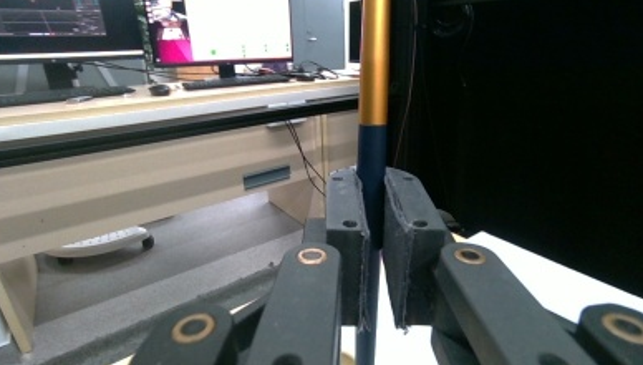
Q1. distance camera the spot at x=560, y=357
[m]
A1. 0.04 m.

Q2. Which object has the greater depth, the spot at x=491, y=68 or the keyboard at x=232, y=80?
A2. The keyboard at x=232, y=80.

Q3. 1 m — is the spot at x=183, y=239 closer than that to the camera? Write 1 for yes and 0 for no.
A3. 0

